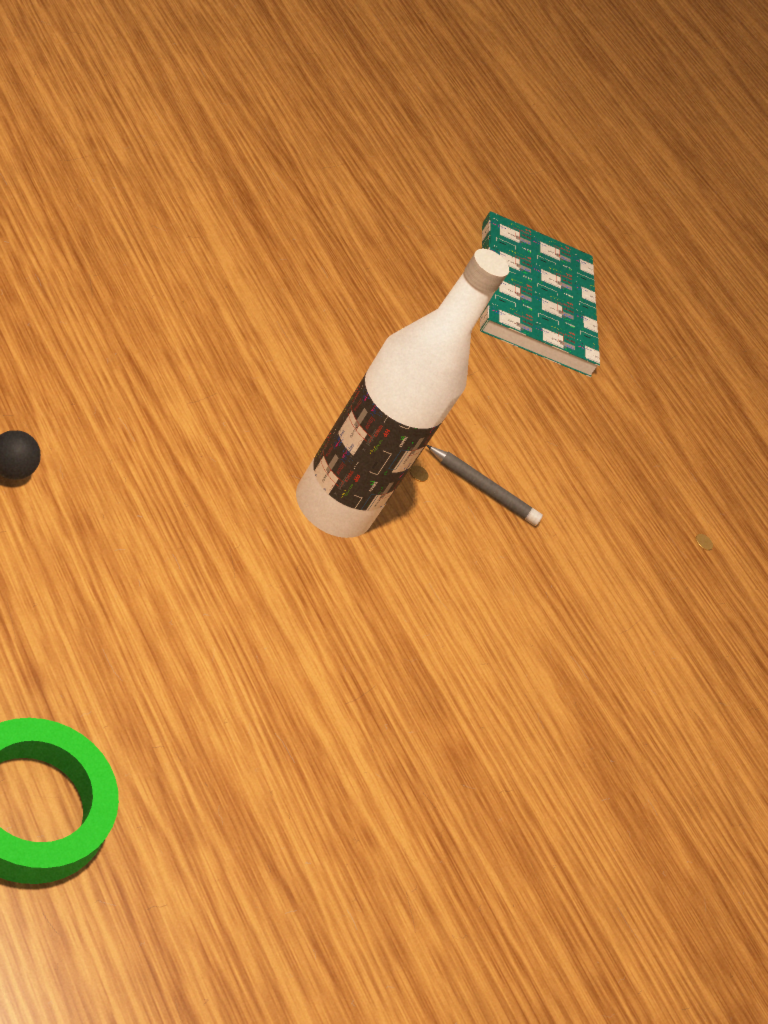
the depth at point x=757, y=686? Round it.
about 1.4 m
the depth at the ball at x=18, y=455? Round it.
about 1.1 m
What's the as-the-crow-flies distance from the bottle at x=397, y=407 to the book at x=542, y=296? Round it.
about 0.5 m
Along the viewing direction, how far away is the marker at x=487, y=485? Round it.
about 1.4 m
